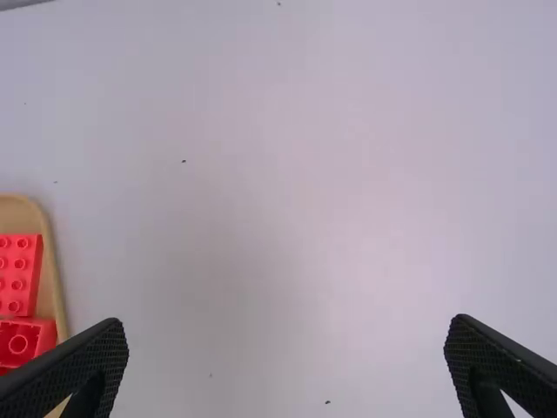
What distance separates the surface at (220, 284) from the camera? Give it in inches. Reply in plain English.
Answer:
Approximately 11.0 inches.
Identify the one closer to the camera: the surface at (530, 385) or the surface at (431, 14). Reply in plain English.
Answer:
Closer: the surface at (530, 385)
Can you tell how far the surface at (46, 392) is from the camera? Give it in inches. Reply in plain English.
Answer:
It's about 2.5 inches away.
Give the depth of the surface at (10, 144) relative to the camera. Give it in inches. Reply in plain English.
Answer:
The depth is 11.3 inches.
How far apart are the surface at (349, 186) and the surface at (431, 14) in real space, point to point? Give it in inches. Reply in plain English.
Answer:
Close to 7.4 inches.
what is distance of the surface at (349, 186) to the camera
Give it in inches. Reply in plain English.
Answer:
I'd say 11.5 inches.
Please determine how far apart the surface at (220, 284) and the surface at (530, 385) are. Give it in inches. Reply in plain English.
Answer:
That's roughly 9.4 inches.
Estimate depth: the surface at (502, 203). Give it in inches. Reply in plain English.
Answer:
11.6 inches or so.
